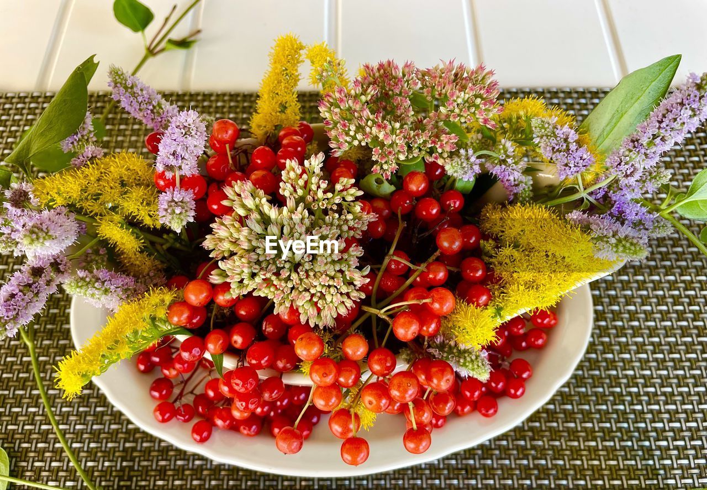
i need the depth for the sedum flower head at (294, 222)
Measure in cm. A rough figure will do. 29 centimeters
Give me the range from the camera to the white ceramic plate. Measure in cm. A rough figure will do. 40 centimeters
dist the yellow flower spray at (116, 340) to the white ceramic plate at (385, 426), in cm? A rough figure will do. 17 centimeters
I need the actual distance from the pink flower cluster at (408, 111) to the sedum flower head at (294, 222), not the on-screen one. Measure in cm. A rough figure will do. 8 centimeters
